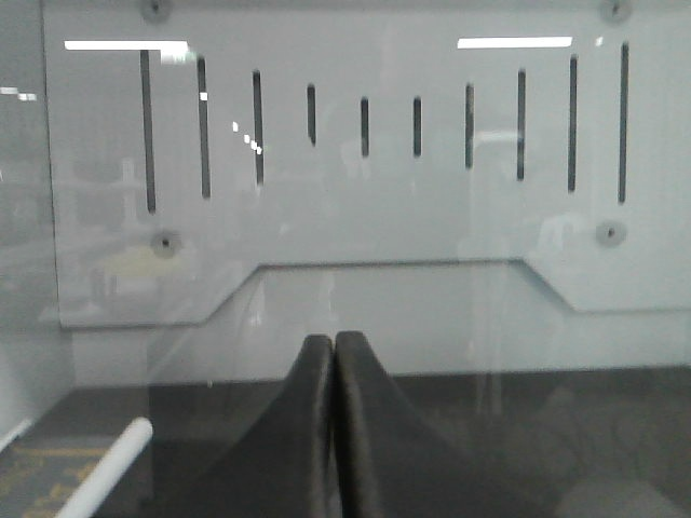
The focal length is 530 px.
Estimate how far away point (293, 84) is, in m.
0.974
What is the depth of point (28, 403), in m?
0.862
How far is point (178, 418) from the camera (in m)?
0.885
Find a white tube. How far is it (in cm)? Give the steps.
Location: (90, 495)
Opposite edges: (97, 465), (117, 481)
Apparent size = sqrt((117 - 97)**2 + (481 - 465)**2) = 26 px
Actual size ~ 3.2 cm
Depth = focal length * actual size / apparent size = 530 * 3.2 / 26 = 65.2 cm
